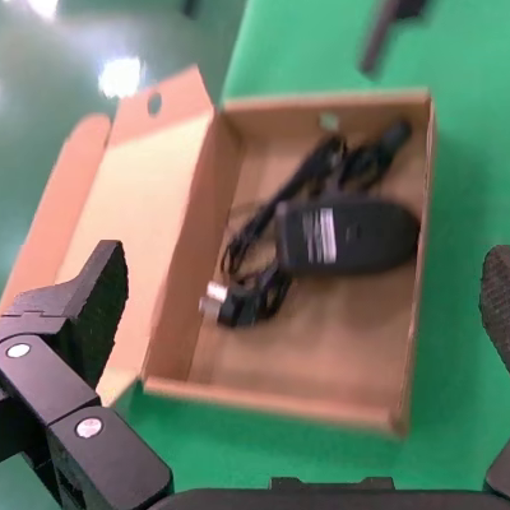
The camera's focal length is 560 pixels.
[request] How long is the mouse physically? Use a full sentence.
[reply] At its longest, the mouse measures roughly 9.7 cm.
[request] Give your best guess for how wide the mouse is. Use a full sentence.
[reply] Width-wise, the mouse comes in at 5.4 cm.
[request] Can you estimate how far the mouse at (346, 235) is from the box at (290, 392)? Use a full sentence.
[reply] In the real scene, the box and the mouse are separated by 11.6 cm, point to point.
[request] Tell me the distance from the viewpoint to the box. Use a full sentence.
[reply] The distance between the lens and the box is 38.6 cm.
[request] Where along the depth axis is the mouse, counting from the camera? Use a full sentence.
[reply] In camera coordinates, the mouse has a depth of 37.2 cm.
